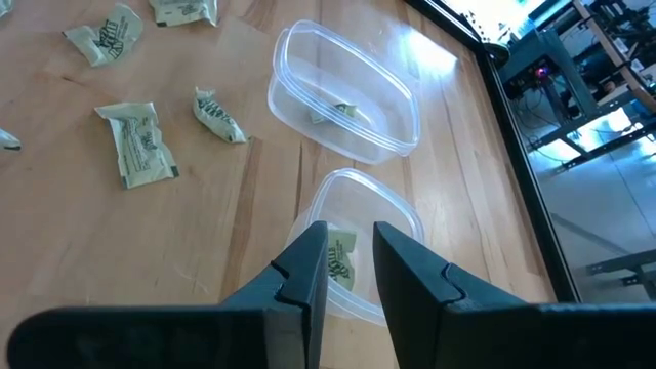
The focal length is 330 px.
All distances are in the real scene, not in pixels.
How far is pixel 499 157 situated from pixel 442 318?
49.9cm

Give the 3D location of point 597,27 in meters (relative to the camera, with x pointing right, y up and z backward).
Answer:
(2.359, 1.359, -2.899)

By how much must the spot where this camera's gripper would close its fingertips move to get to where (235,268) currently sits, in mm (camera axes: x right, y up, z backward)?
(-67, -34, -97)

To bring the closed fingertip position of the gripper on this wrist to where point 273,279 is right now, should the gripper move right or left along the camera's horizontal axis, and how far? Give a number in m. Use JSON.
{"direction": "left", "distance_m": 0.022}

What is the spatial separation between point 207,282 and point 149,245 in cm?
3.8

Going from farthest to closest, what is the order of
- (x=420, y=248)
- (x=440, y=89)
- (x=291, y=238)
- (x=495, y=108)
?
(x=495, y=108) > (x=440, y=89) > (x=291, y=238) > (x=420, y=248)

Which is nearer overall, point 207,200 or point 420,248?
point 420,248

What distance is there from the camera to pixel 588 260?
2586 millimetres

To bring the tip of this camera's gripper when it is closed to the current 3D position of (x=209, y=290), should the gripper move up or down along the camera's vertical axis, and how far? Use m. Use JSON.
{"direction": "down", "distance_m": 0.044}

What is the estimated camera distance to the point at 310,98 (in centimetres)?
25.1

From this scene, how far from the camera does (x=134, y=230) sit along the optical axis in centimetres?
18.5

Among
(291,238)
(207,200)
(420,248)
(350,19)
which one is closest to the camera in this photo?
(420,248)

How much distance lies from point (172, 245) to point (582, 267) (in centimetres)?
311.1

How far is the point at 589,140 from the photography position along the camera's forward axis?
327.3 centimetres

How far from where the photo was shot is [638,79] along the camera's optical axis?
257.0cm

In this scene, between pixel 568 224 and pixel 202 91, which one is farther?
pixel 568 224

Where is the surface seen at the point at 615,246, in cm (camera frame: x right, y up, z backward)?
(258.6, -57.5, -297.4)

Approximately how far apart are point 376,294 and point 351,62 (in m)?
0.217

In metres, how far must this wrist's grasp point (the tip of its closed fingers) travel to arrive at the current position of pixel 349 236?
0.121

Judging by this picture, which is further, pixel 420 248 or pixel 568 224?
pixel 568 224

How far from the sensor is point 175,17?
0.265m

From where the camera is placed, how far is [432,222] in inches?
13.19

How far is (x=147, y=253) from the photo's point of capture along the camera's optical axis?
0.183 m

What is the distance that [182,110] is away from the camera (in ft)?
0.772

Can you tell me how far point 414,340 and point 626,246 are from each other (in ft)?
13.537

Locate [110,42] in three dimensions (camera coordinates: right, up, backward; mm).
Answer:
(-145, 93, -221)

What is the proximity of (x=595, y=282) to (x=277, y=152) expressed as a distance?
311.9cm
